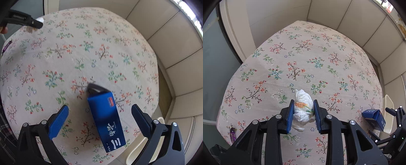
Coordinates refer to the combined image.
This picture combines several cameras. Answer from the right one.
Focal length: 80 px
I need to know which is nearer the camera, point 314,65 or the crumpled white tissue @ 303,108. the crumpled white tissue @ 303,108
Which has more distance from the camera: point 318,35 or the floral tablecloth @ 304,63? point 318,35
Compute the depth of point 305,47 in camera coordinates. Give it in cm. 25.7 cm
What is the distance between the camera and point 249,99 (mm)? 162 mm
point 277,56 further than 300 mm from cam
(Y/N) N
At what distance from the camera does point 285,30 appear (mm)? 284 mm
